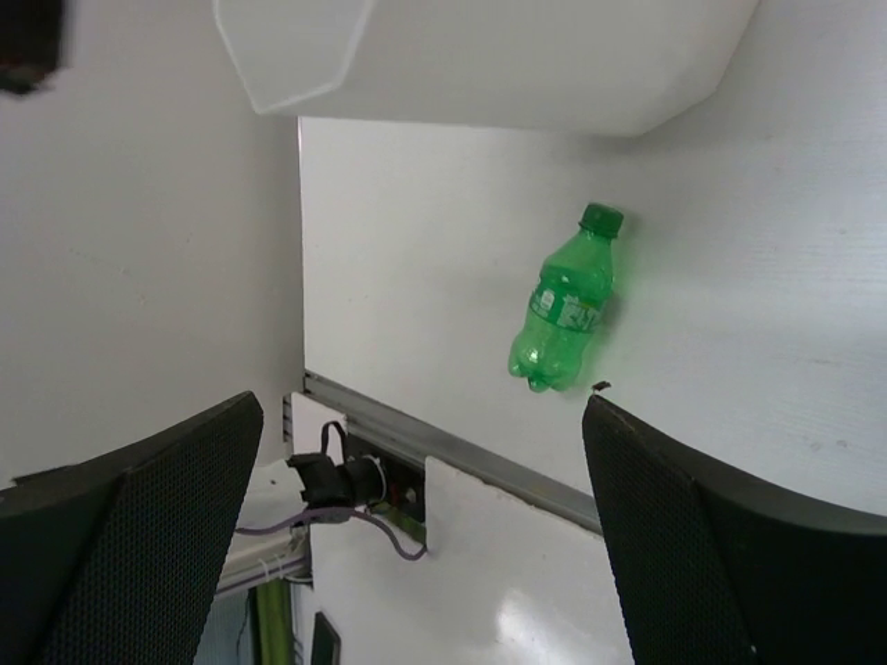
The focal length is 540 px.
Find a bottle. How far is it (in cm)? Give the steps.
Pixel: (571, 294)
Edges: (534, 391), (604, 207)
Apparent size = sqrt((604 - 534)^2 + (391 - 207)^2) = 197 px
True size ≈ 16.1 cm
Depth = focal length * true size / apparent size = 540 * 16.1 / 197 = 44.1 cm
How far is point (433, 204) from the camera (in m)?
0.624
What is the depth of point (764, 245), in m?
0.359
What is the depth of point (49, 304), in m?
0.750
